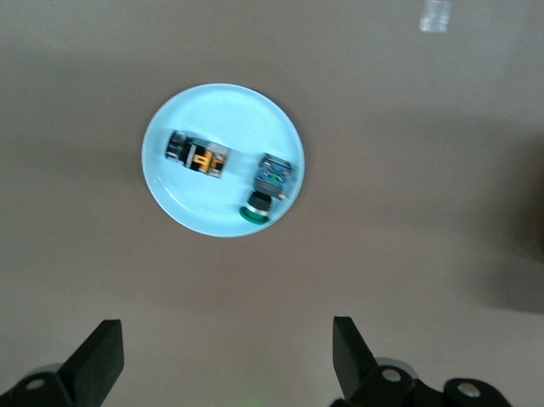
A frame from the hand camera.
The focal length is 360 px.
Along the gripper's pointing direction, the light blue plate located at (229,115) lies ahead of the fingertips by 25cm.
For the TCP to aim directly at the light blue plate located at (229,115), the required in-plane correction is 2cm to the left and 13cm up.
